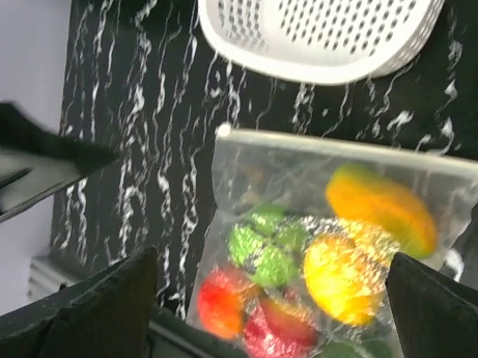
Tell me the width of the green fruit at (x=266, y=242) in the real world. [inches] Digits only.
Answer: 2.9
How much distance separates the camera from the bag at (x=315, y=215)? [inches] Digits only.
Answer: 15.0
